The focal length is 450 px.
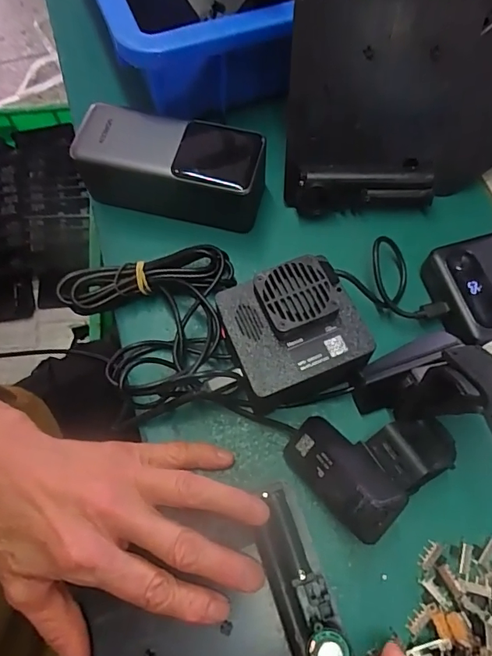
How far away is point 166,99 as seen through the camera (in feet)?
1.14

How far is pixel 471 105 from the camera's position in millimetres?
308

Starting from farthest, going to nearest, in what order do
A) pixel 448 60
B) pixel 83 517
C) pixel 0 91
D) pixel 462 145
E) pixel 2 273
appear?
pixel 0 91, pixel 2 273, pixel 462 145, pixel 448 60, pixel 83 517

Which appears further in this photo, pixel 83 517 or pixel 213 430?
pixel 213 430

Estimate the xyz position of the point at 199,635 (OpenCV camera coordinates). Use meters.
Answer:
(-0.025, 0.167, 0.246)

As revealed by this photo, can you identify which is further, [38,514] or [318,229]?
[318,229]

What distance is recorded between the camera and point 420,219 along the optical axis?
0.35 metres

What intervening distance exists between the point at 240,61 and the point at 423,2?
0.12m

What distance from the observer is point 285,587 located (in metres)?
0.24

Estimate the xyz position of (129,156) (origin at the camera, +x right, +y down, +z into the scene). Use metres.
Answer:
(-0.078, -0.115, 0.304)

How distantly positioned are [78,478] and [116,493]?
23 mm

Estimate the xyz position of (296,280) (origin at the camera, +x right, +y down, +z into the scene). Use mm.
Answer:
(29, -28, 261)

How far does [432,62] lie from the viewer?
0.925 ft

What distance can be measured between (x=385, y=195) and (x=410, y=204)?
24mm

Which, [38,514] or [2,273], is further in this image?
[2,273]

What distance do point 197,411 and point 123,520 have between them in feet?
0.27

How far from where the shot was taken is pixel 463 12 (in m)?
0.26

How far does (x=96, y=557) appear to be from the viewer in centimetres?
22.2

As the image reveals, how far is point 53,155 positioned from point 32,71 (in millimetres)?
776

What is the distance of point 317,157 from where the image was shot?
32.1 cm

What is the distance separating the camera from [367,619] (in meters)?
0.25

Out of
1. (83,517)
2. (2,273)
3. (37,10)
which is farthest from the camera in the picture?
(37,10)

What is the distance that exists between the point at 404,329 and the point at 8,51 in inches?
69.57
